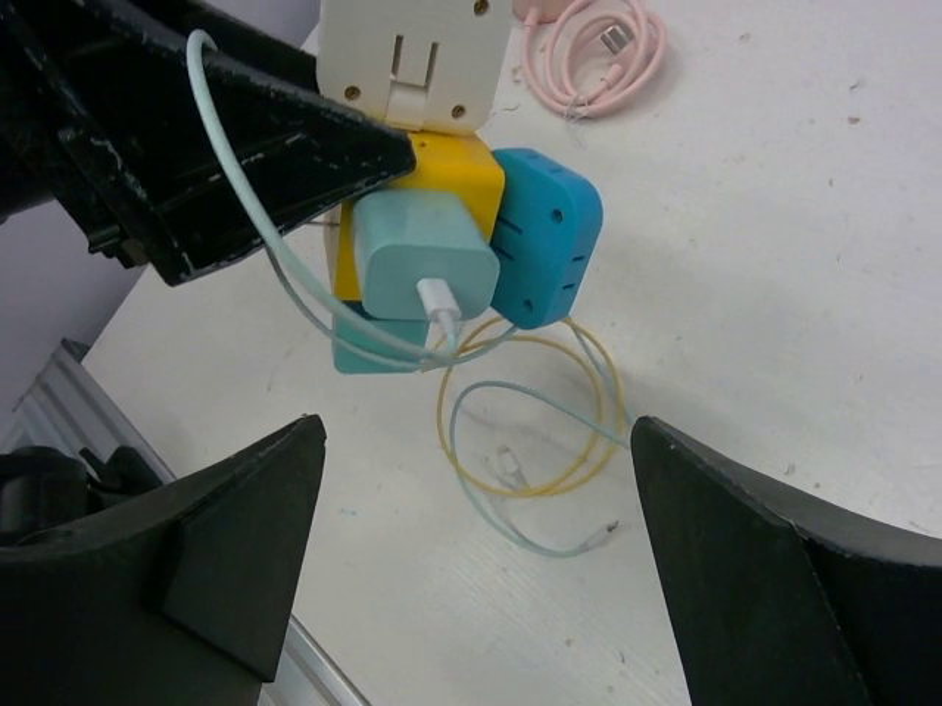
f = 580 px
- which way should the gripper go, right or left, to line up with the white adapter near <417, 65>?
- Left.
- If the robot moves its gripper to the left, does the gripper head away from the teal plug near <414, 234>?
- Nope.
- Relative to where the teal plug is in the frame, is the white adapter up or down?
- Up.
- are my fingertips right of the blue block near <548, 228>?
- Nope.
- Determine whether the blue block near <548, 228> is down or up from the white adapter in the image.
- Down.
